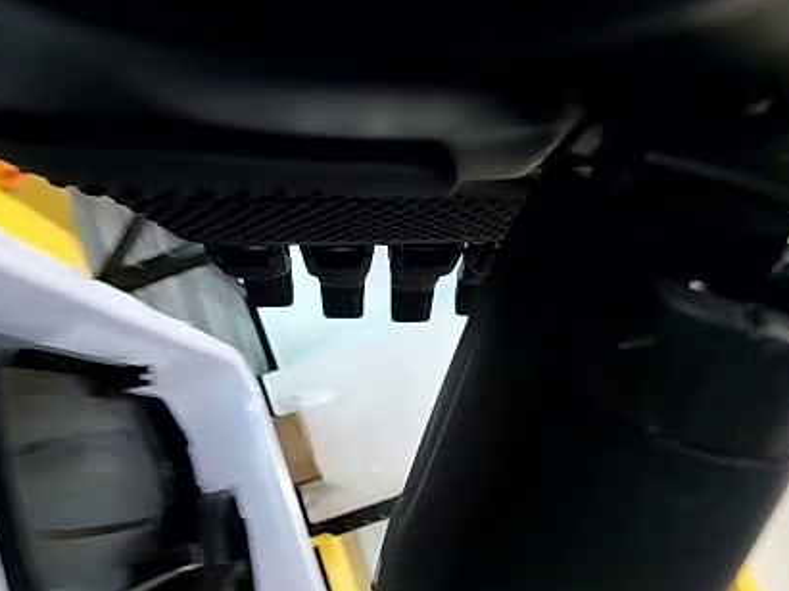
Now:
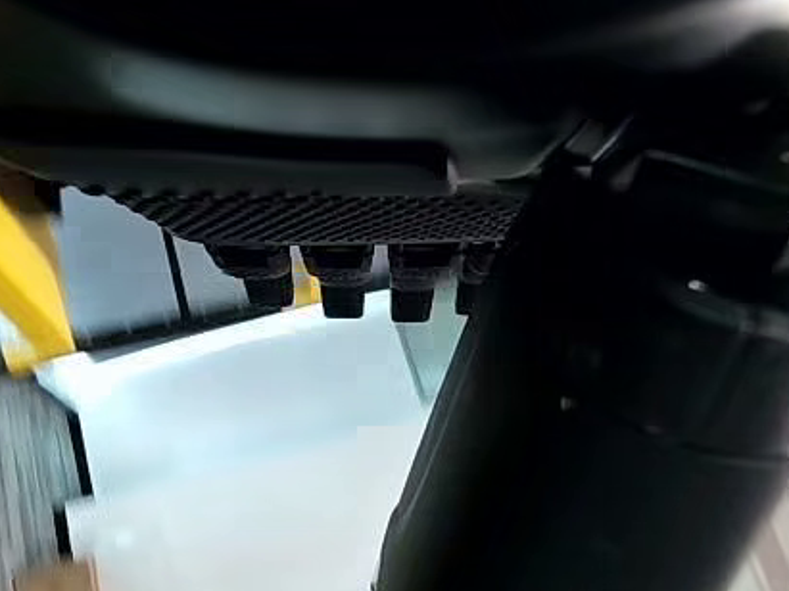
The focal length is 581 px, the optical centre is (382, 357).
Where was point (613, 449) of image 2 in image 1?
on the gripper
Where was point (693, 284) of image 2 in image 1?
on the gripper
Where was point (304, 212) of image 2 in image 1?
on the gripper
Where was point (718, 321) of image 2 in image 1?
on the gripper
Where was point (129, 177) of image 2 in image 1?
on the gripper
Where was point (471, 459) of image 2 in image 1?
on the gripper
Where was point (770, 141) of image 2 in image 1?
on the gripper
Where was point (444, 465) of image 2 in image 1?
on the gripper
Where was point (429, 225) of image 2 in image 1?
on the gripper
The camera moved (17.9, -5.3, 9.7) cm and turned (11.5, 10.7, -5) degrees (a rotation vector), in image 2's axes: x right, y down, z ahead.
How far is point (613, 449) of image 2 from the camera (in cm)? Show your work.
In image 1: it moves with the camera, so can't triangulate
Depth by eye: about 6.0 cm
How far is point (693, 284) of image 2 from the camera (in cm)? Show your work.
In image 1: it moves with the camera, so can't triangulate
Depth by eye: about 5.5 cm
